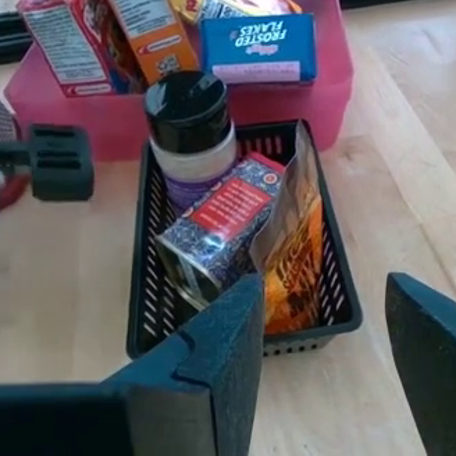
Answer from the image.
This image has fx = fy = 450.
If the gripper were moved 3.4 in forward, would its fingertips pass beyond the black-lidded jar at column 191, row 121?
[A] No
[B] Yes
[A] No
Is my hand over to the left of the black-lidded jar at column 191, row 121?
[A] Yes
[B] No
[B] No
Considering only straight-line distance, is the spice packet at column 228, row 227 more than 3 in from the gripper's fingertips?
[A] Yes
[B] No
[A] Yes
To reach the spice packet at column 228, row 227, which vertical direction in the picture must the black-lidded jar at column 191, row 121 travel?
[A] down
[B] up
[A] down
